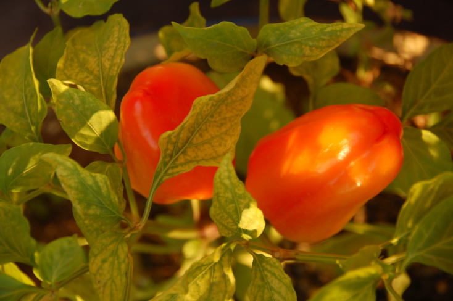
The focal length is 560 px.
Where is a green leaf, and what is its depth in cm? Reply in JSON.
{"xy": [208, 126], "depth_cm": 25.8}
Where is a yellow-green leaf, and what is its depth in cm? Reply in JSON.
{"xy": [302, 40], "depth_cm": 26.7}
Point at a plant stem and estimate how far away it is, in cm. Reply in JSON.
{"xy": [295, 254], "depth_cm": 28.4}
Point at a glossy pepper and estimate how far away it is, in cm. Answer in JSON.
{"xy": [324, 168], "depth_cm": 28.5}
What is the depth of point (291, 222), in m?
0.316
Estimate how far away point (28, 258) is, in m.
0.280
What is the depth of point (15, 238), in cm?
27.3
